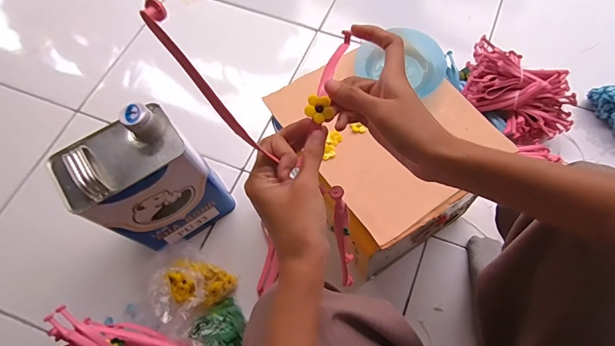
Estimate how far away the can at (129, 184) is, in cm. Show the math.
Endpoints: (123, 107), (203, 229)
Real size ≈ 23.3 cm
Size in pixels = √((203 − 123)² + (229 − 107)²) = 146 px
Focal length ≈ 380 px
Distance = focal length × real size ÷ size in pixels = 380 × 23.3 ÷ 146 = 60.6 cm
